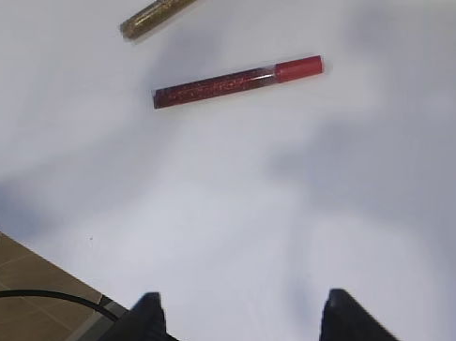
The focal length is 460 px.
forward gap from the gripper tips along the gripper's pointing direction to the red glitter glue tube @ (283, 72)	244 mm
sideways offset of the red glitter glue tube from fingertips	Right: 36 mm
